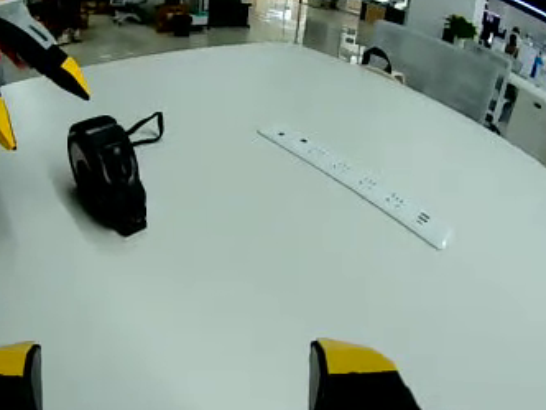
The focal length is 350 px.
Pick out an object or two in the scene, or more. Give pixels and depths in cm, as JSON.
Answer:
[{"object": "case", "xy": [106, 170], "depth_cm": 26.1}]

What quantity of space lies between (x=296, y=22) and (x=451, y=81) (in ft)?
15.339

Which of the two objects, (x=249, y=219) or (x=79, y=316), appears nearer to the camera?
(x=79, y=316)

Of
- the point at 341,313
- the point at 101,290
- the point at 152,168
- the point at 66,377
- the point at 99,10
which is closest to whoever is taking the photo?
the point at 66,377

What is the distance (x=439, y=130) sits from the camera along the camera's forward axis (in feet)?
2.183

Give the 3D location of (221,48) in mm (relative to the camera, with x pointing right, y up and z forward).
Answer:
(-125, 422, 868)

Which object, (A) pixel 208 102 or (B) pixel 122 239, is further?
(A) pixel 208 102

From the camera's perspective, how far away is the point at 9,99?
46.2cm

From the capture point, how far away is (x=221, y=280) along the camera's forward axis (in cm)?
27.2

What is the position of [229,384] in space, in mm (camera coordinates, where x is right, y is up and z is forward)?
(-22, -117, 205)

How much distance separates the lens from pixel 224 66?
28.71 inches

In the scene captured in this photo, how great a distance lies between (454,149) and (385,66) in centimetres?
44.3

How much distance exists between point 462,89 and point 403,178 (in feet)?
2.054

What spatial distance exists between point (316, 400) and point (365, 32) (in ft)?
19.427

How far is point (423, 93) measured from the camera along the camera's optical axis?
926 millimetres

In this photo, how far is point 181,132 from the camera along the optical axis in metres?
0.454

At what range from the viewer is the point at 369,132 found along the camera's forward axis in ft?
1.871

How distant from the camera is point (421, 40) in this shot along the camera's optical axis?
0.921 m
